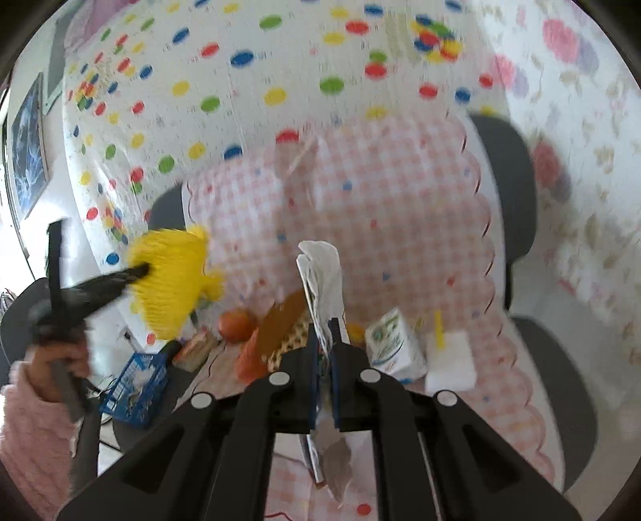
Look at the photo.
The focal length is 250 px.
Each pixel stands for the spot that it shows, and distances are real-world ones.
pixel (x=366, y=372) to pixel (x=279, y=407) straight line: 0.033 m
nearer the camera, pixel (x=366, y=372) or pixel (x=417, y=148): Pixel (x=366, y=372)
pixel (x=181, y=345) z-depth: 0.492 m
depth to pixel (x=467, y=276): 0.370 m
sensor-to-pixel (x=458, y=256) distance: 0.361 m
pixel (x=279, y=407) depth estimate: 0.071 m
